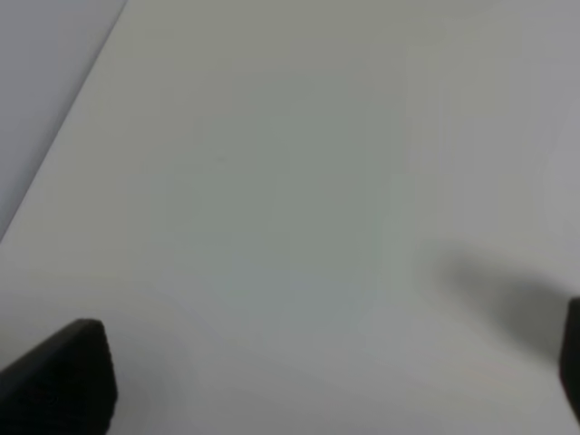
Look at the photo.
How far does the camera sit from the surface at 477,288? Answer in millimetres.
403 millimetres
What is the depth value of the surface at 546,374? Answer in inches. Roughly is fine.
14 inches
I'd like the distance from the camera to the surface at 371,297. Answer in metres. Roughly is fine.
0.40 metres
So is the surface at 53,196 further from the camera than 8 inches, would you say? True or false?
True
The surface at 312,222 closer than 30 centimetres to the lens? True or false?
False
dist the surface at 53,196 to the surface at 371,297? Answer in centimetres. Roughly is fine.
27 centimetres
